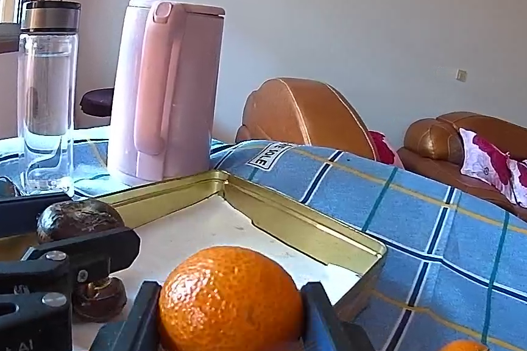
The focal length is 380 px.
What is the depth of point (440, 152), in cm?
216.7
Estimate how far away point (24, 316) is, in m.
0.081
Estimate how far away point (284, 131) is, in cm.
142.7
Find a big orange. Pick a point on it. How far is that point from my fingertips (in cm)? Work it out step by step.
Where the fingertips would meet: at (232, 297), depth ≈ 12.9 cm
Big orange: at (231, 315), depth ≈ 9.4 cm
Forward = object depth - fingertip depth = 9.4 - 12.9 = -3.5 cm
Right of the fingertips ≈ 0.0 cm
Down from the fingertips ≈ -0.5 cm
Total distance = sqrt(forward^2 + right^2 + down^2) = sqrt((-3.5)^2 + 0.0^2 + (-0.5)^2) = 3.5 cm
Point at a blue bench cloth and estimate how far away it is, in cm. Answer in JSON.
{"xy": [499, 263], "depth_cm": 31.0}
